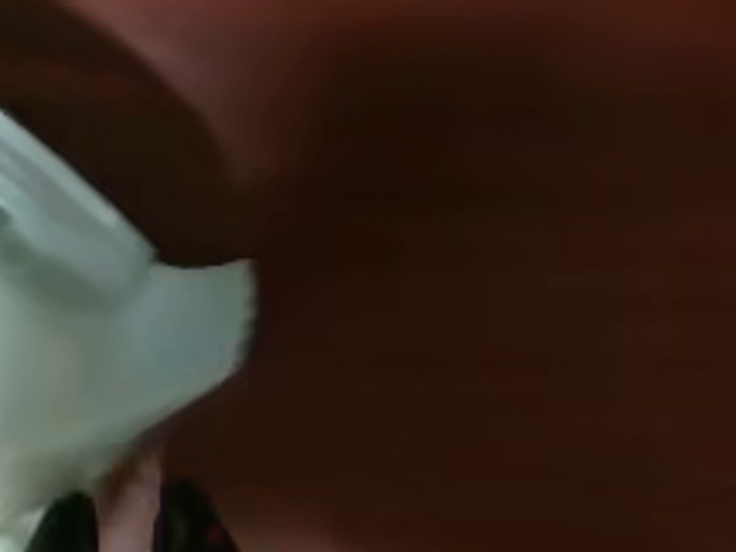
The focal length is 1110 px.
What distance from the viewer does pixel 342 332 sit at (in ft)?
0.368

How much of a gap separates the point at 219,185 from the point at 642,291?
4.1 cm

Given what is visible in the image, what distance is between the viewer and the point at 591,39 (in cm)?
11.0

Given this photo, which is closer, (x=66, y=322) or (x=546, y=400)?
(x=66, y=322)

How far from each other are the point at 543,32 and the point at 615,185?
0.62 inches

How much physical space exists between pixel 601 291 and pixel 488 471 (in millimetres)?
20

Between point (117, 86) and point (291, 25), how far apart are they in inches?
0.72

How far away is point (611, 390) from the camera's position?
0.372 ft

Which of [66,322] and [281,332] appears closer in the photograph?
[66,322]

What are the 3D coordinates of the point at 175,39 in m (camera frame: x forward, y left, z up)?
(0.109, 0.019, 0.024)

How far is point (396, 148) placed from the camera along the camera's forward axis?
11.0 cm

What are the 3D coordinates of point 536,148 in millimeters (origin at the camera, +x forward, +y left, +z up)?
(111, -15, 12)

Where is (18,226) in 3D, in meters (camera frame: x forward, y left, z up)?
(0.091, 0.030, 0.004)

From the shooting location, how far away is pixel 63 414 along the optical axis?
9.3 cm

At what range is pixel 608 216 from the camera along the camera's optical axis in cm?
11.2

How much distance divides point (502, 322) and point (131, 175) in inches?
1.52

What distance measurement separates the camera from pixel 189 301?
0.108 m

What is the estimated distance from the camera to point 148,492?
0.113 meters

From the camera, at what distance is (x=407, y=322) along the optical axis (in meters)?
0.112
